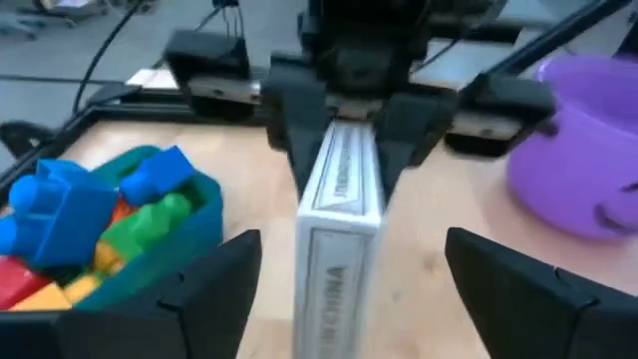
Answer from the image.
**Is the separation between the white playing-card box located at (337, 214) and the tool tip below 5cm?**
Yep

